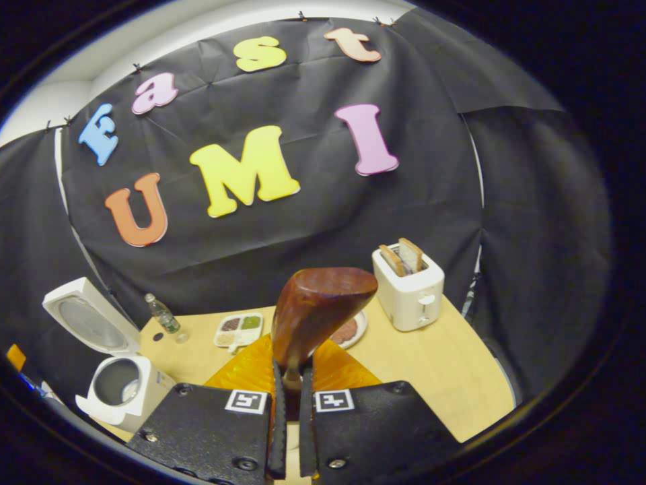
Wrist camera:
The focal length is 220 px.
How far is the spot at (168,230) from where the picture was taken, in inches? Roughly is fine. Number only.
27
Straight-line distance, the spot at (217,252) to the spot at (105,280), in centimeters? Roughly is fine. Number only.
63
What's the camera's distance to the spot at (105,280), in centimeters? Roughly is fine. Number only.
60
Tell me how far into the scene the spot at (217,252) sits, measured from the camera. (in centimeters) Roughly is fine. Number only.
74
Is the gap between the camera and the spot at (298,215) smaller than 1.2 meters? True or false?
true
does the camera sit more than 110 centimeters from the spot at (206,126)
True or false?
false
